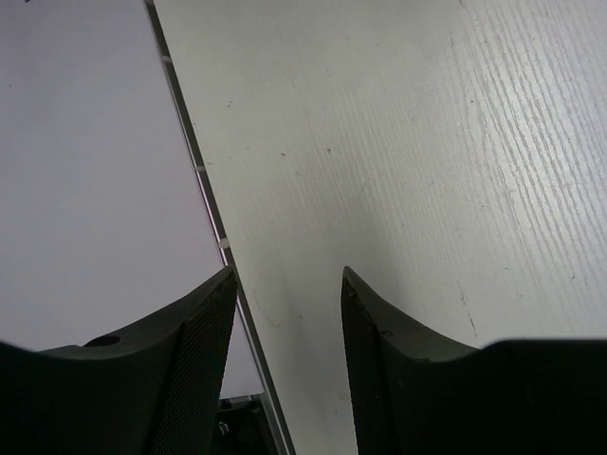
If you measured from the camera, how much farther would the surface at x=537, y=209 be than the surface at x=170, y=352? Give it in cm. Answer in JSON. Answer: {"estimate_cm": 14.5}
How far away does the surface at x=550, y=85 sit from the point where this was shot? Give it in cm. Answer in JSON. Answer: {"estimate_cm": 21.2}
What's the depth of the surface at x=347, y=225 in this frame? Give it in cm. Answer in JSON. Answer: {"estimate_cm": 26.2}
Give me the depth of the surface at x=570, y=47. Give it in cm. Answer in JSON. Answer: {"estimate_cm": 20.7}
I need the actual distance from the surface at x=170, y=352 to the surface at x=407, y=274, not the on-screen one. Give it in cm. Answer in JSON. Answer: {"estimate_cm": 20.0}
Depth estimate for the surface at x=517, y=190, please. Give it in cm. Answer in JSON. Answer: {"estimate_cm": 22.3}
Find the depth of the surface at x=407, y=274. Give it in cm. Answer in JSON. Answer: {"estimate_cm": 25.1}
